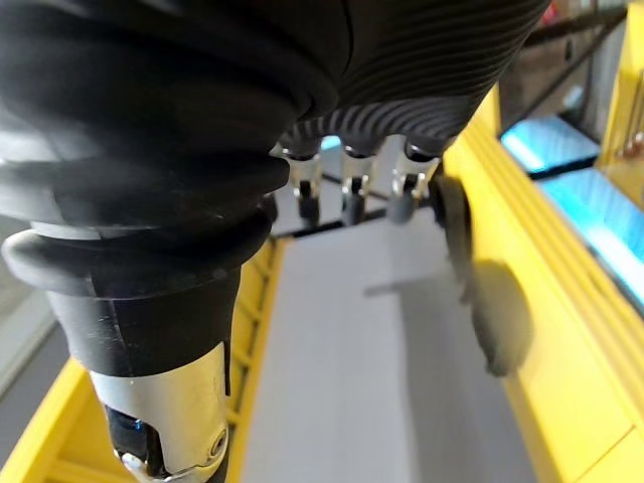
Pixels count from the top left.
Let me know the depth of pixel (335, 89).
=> Somewhere near 2.7 inches.
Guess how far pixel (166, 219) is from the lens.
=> I'd say 2.0 inches.
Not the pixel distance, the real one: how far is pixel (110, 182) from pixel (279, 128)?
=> It comes to 1.3 inches.
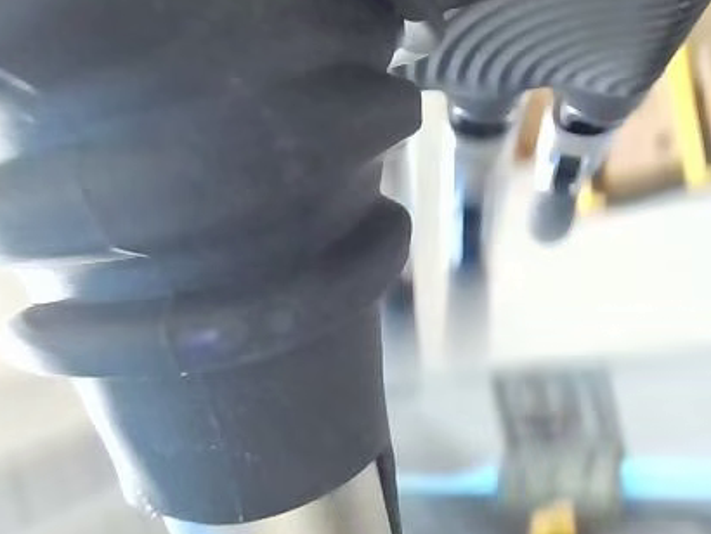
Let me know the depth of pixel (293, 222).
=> Somewhere near 3.2 inches.
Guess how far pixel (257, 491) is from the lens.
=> I'd say 4.2 inches.
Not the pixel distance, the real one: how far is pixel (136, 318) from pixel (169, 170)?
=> It comes to 1.2 inches.
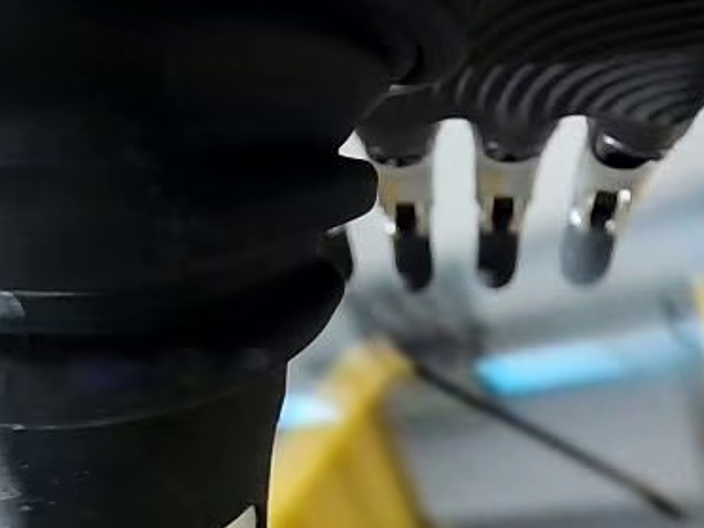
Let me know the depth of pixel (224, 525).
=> Somewhere near 2.6 inches.
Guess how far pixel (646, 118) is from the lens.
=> I'd say 3.6 inches.
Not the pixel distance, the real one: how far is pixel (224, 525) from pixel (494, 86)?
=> It comes to 2.7 inches.
